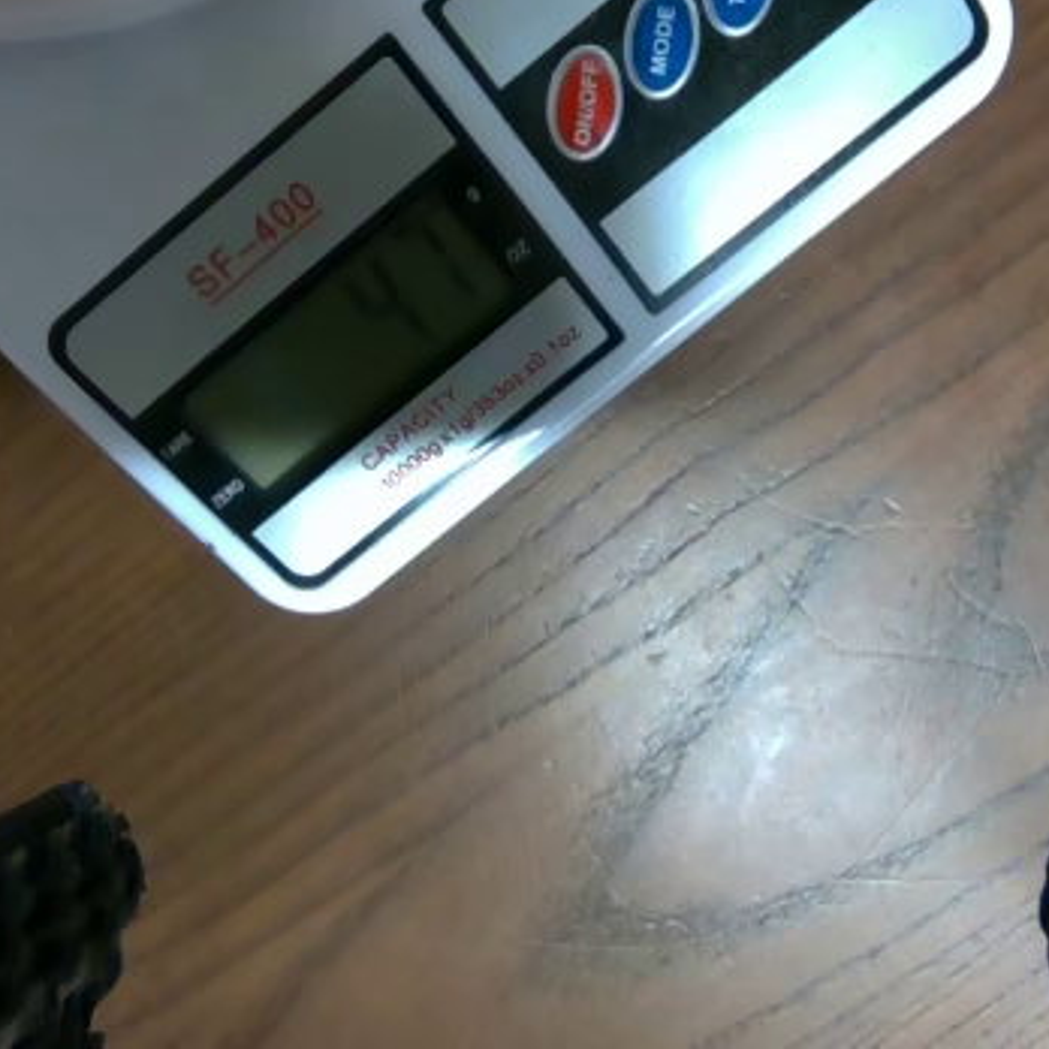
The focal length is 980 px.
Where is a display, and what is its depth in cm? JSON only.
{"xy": [399, 308], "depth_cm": 14.8}
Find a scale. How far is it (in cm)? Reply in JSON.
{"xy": [333, 215], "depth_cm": 14.2}
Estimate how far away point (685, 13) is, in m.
0.141
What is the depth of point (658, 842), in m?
0.196
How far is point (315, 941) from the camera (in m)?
0.194
